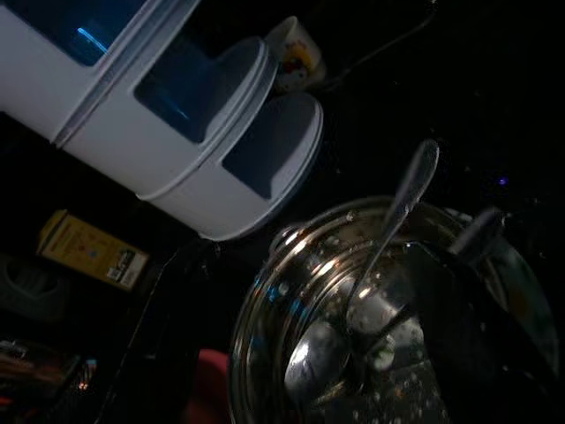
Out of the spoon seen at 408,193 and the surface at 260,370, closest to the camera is the spoon seen at 408,193.
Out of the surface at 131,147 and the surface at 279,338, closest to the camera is the surface at 279,338.
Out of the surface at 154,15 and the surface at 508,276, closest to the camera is the surface at 508,276.
